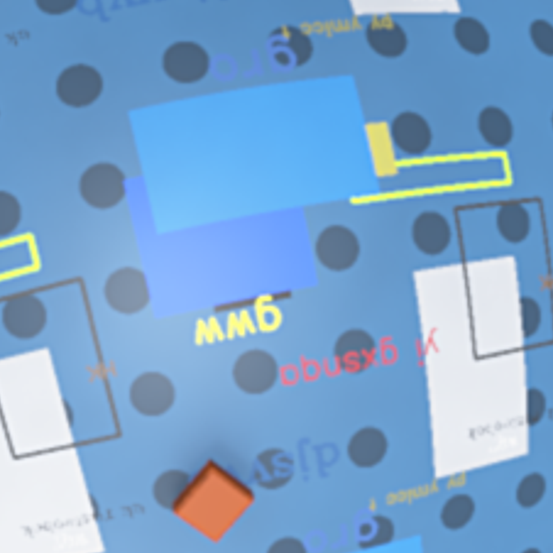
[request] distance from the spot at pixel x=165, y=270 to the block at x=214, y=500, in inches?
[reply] Best guess: 3.0 inches.
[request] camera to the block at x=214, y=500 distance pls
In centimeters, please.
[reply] 18.4 centimeters or so.
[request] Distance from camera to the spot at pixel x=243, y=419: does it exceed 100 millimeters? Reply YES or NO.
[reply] YES.
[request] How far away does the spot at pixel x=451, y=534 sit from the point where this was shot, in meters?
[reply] About 0.214 meters from the camera.
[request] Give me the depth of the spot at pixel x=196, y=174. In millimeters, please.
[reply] Roughly 190 millimeters from the viewpoint.
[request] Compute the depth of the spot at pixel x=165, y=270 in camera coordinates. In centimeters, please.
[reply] Approximately 18.9 centimeters.
